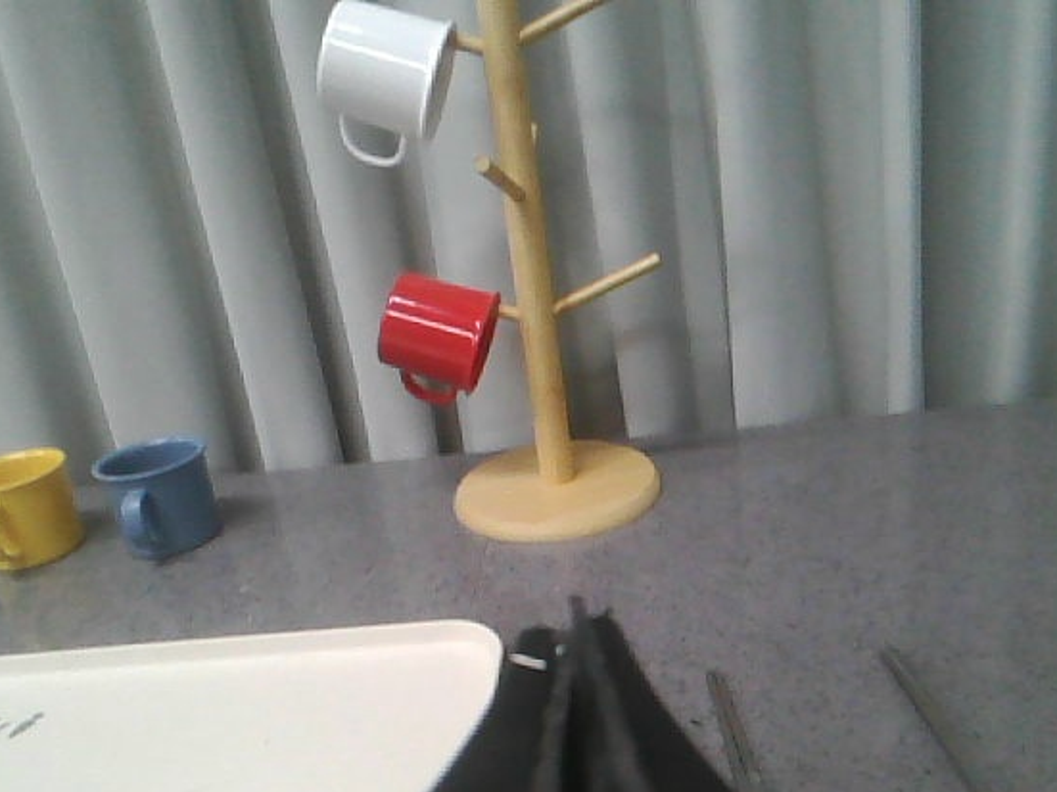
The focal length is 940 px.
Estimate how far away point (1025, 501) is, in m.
0.595
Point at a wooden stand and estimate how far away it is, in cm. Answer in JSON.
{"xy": [559, 488], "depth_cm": 67.0}
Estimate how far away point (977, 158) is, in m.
0.693
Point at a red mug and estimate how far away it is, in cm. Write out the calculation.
Pixel: (436, 330)
Edges: (380, 326), (486, 353)
Size in the image = sqrt((486 - 380)^2 + (353 - 326)^2) = 109 px
Real size ≈ 7.1 cm
Depth = focal length * real size / size in the image = 940 * 7.1 / 109 = 61.2 cm
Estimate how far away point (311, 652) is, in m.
0.524
